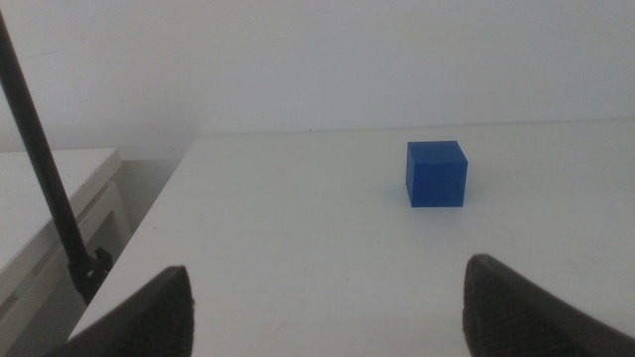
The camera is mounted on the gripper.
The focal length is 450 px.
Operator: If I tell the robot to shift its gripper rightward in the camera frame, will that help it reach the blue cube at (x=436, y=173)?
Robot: yes
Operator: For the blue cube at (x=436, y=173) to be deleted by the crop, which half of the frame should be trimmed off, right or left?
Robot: right
